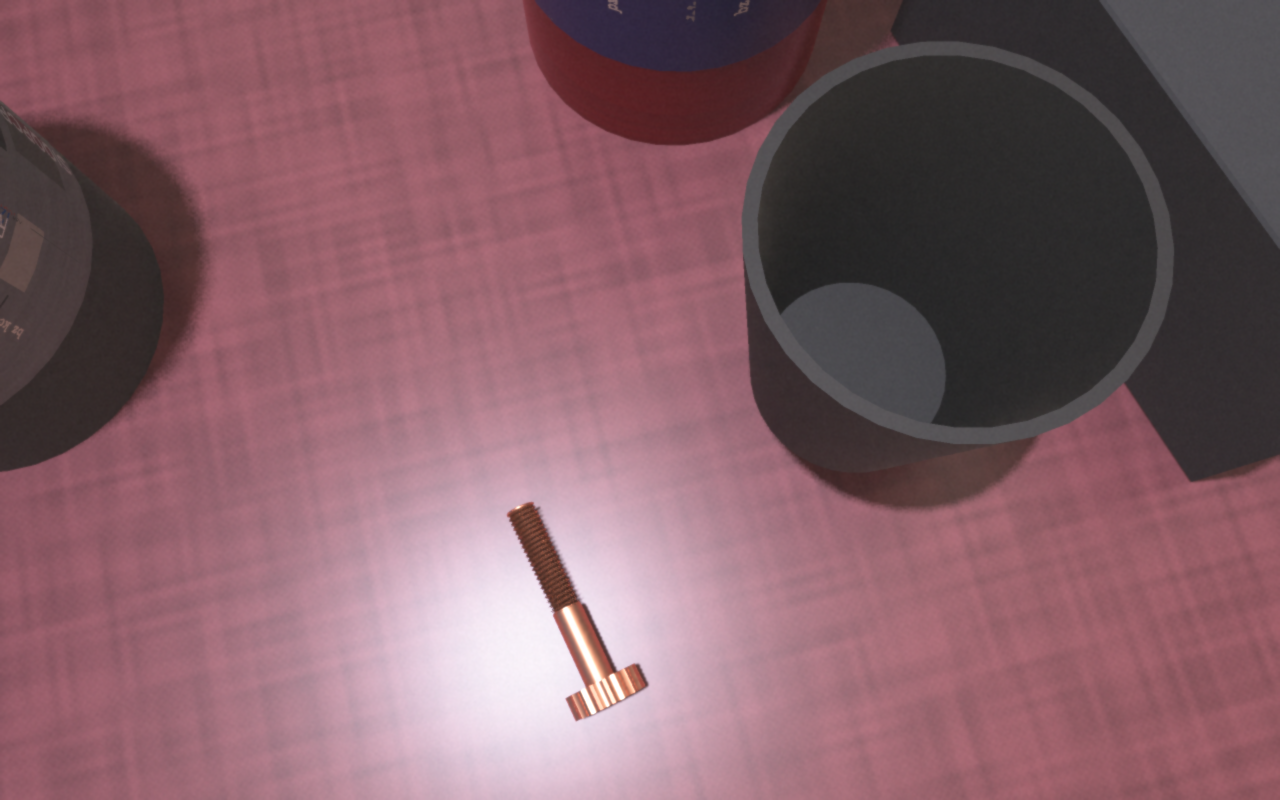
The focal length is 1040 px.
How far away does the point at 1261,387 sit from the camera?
0.238m

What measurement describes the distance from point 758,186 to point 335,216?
0.152 meters

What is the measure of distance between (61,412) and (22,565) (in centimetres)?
4.5

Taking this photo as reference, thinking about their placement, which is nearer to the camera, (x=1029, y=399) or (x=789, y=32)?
(x=1029, y=399)

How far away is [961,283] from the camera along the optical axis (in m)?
0.266

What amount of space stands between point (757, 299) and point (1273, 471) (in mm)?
181

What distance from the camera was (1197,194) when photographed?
227 mm

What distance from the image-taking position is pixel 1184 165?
8.92 inches

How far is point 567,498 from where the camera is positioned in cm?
28.1

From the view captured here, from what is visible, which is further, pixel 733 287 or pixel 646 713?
pixel 733 287

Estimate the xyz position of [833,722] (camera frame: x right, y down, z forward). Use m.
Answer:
(0.050, 0.083, 0.267)

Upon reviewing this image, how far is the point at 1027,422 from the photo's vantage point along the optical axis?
0.185m

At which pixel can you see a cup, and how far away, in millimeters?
(946, 257), 264 millimeters

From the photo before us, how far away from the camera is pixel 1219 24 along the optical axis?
224mm

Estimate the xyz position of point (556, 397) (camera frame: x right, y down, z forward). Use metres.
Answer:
(-0.023, -0.001, 0.288)

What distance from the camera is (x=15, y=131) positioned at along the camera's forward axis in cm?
23.2

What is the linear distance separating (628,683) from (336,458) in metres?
0.100

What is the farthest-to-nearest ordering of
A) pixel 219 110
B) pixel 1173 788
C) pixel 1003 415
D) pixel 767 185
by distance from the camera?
pixel 219 110
pixel 1173 788
pixel 1003 415
pixel 767 185
